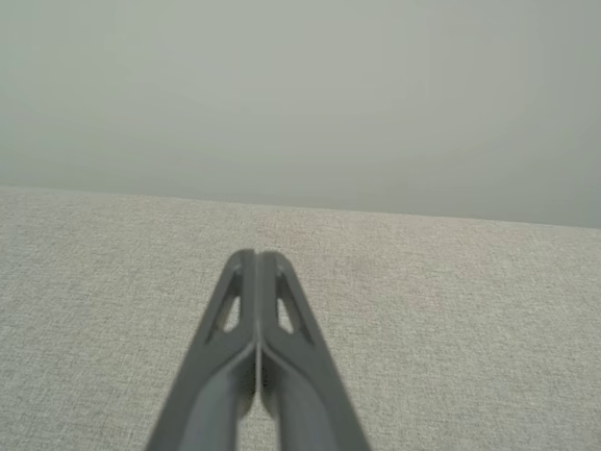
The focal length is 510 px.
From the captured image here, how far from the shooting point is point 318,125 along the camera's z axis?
63.8 centimetres

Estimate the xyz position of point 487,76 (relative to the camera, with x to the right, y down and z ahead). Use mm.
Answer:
(207, -166, 593)

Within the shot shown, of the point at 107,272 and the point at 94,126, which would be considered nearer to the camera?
the point at 107,272

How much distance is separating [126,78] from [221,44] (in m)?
0.13

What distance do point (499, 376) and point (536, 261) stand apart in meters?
0.14

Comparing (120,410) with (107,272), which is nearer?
(120,410)

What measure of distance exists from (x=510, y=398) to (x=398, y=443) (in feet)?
0.24

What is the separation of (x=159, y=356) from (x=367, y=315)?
133mm

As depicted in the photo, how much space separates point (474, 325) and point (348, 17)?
0.38m

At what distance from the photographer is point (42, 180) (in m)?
0.72

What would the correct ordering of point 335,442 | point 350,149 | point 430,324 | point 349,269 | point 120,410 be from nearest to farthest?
point 335,442 → point 120,410 → point 430,324 → point 349,269 → point 350,149

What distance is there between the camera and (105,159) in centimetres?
68.9

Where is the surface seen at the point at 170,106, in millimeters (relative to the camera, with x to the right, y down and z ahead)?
(-167, -152, 640)

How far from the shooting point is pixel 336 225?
442mm

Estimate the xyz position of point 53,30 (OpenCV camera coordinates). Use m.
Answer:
(-0.305, -0.242, 0.596)

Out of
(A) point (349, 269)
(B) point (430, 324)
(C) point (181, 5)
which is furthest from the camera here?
(C) point (181, 5)

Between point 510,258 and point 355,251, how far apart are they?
0.391 ft

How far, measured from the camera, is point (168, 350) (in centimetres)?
28.9

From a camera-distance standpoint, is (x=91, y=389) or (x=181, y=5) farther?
(x=181, y=5)

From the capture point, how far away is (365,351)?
0.31 meters

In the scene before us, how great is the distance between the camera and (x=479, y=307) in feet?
1.16

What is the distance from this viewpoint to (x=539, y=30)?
0.56 meters

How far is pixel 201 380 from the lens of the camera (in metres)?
0.07
